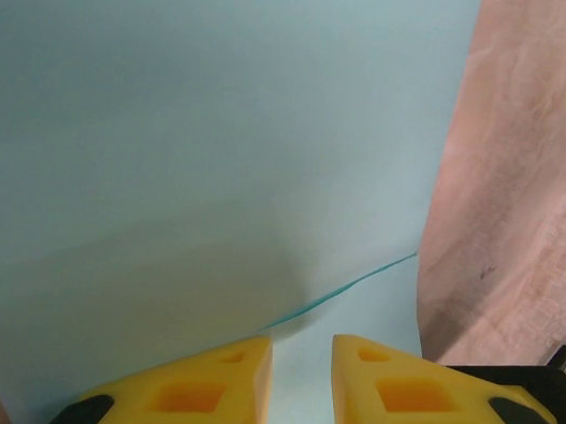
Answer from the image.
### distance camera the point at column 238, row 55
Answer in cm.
about 6.0 centimeters

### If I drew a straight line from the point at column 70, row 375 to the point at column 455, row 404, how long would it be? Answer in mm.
about 58 millimeters

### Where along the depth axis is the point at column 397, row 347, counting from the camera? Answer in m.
about 0.139 meters

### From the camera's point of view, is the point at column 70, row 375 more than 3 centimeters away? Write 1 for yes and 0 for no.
1

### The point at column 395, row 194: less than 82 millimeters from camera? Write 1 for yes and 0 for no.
0

